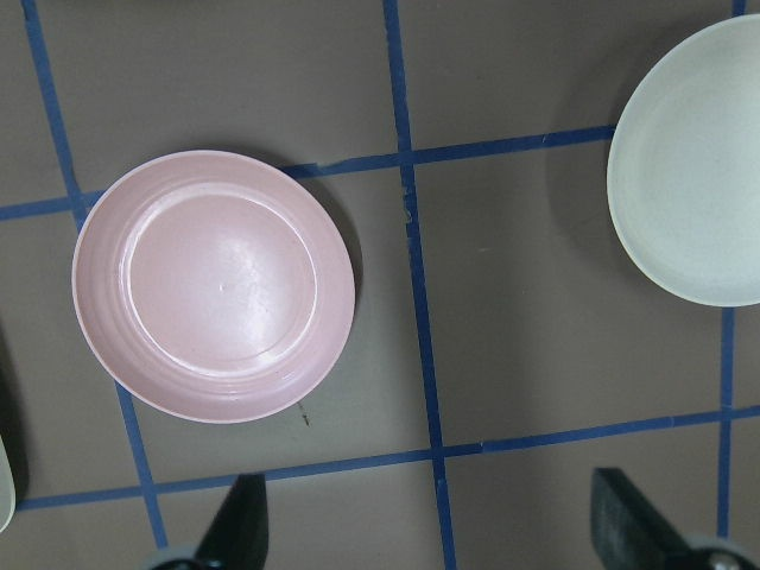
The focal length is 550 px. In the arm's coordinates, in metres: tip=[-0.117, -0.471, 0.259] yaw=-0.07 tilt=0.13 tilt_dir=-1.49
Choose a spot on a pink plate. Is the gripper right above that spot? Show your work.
Pink plate: at (211, 276)
Spot straight below the gripper: (392, 278)
Error right in the image ≈ -0.137 m
Error up in the image ≈ 0.004 m
Image right, in the arm's axes = (cos(yaw), sin(yaw)) = (cos(-0.07), sin(-0.07)) = (0.998, -0.070)
Image up, in the arm's axes = (-sin(yaw), cos(yaw)) = (0.070, 0.998)
Move = error right × image right + error up × image up = -0.137 × (0.998, -0.070) + 0.004 × (0.070, 0.998) = (-0.136, 0.014) m
Target = tip + move = (-0.117, -0.471) + (-0.136, 0.014) = (-0.253, -0.457) m
Distance to move = √((-0.136)² + 0.014²) = 0.137 m
Lined up (within 0.02 m)? 0.137 ≥ 0.02, so no
